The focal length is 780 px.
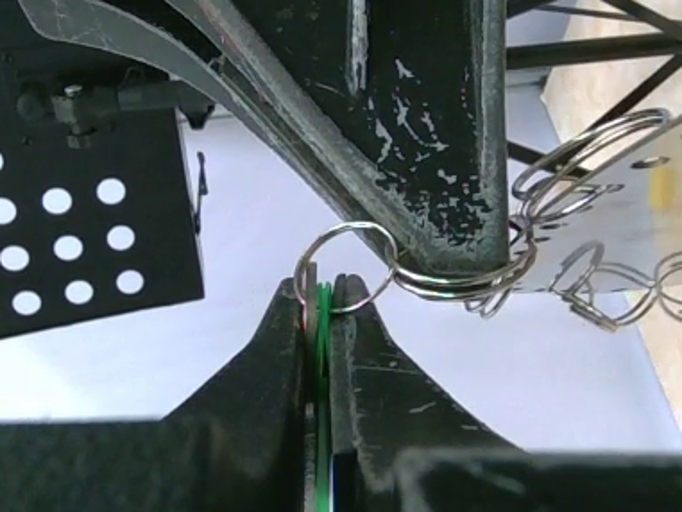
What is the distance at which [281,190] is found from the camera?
940 millimetres

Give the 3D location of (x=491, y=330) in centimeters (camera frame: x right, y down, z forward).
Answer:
(16.4, 8.0, 86.2)

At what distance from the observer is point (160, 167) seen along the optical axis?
620 mm

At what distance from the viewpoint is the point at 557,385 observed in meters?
0.830

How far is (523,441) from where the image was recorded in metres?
0.801

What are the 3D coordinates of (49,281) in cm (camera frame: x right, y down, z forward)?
(-24.3, 2.1, 64.3)

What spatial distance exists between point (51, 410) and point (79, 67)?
398mm

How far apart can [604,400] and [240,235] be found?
43.8 cm

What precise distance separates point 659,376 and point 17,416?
2.154ft

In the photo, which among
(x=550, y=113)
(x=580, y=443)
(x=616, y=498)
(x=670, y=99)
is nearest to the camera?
(x=616, y=498)

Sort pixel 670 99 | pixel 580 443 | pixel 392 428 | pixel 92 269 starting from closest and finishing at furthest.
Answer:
1. pixel 392 428
2. pixel 92 269
3. pixel 670 99
4. pixel 580 443

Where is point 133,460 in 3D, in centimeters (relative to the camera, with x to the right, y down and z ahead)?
(-0.9, 0.9, 3.4)

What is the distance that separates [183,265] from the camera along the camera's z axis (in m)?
0.672

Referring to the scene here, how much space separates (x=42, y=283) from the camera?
2.102ft

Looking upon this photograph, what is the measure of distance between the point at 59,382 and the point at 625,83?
0.659 meters

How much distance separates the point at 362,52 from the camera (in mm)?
124

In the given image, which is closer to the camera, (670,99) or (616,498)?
(616,498)

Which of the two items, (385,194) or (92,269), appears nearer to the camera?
(385,194)

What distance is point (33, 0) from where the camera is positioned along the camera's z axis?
163mm

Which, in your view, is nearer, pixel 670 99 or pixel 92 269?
pixel 92 269

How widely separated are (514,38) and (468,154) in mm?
894

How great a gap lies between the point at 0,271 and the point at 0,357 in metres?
0.241

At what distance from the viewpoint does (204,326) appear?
85.4cm
